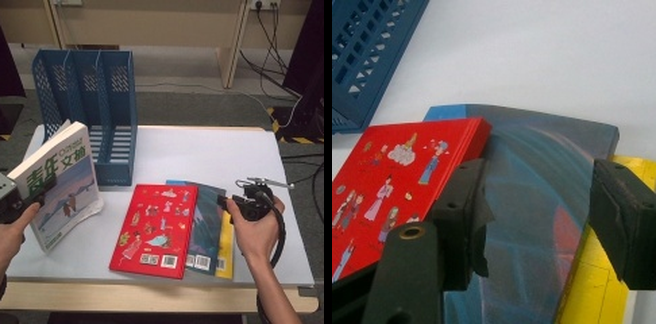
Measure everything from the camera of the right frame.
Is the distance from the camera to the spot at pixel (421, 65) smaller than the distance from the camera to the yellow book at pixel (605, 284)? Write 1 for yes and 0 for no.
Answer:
0
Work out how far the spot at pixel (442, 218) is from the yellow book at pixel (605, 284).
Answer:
Around 12 cm
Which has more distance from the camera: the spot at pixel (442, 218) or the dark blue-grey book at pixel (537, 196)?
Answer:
The dark blue-grey book at pixel (537, 196)
